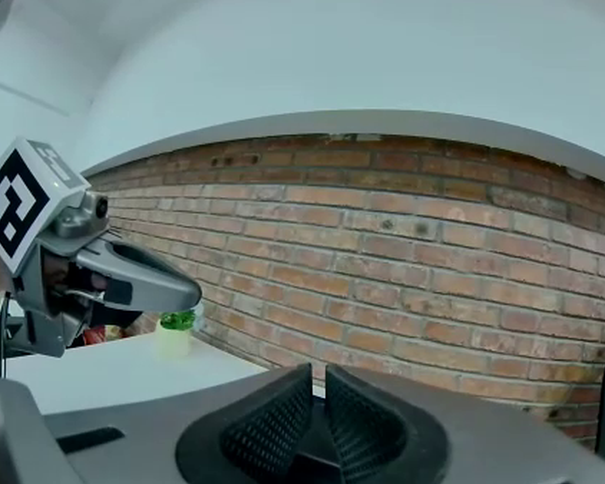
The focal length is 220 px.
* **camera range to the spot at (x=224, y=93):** 60.9 cm
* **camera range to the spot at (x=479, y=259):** 42.5 cm
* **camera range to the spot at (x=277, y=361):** 58.6 cm
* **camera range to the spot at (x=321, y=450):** 22.9 cm
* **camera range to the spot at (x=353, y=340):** 51.3 cm
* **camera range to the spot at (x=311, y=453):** 22.3 cm
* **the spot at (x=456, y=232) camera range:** 45.6 cm
